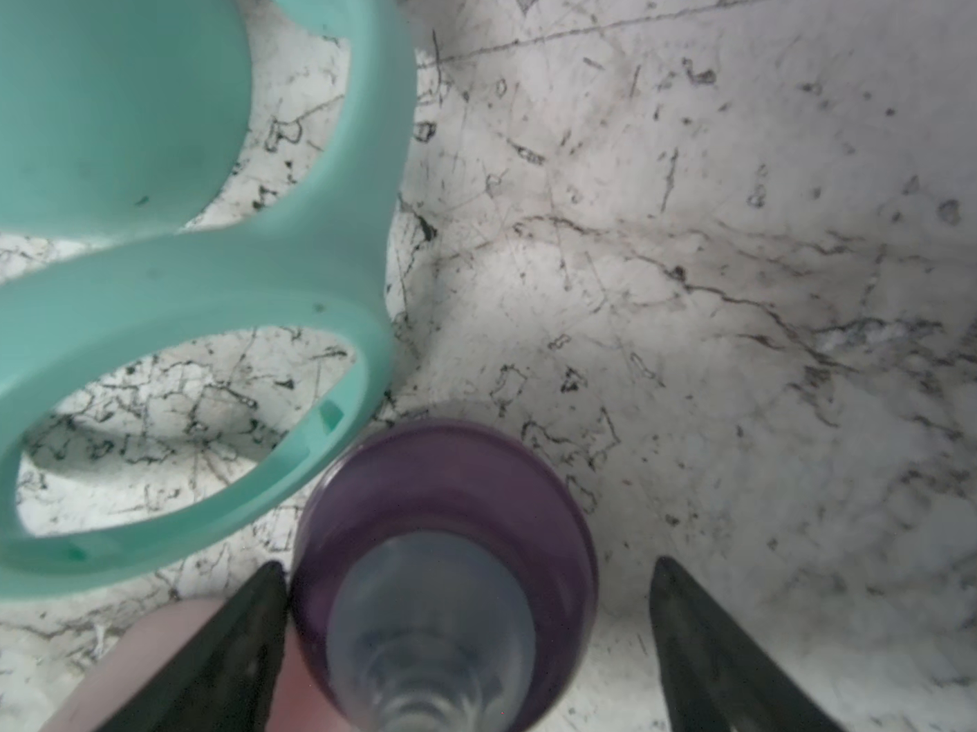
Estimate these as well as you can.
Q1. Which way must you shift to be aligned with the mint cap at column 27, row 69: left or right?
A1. left

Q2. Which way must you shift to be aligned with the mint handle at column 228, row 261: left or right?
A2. left

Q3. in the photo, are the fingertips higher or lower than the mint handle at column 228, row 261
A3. lower

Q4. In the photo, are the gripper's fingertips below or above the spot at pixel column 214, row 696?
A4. above

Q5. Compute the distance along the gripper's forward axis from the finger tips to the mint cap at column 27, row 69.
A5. 1.0cm

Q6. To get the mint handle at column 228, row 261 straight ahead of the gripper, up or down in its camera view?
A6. up

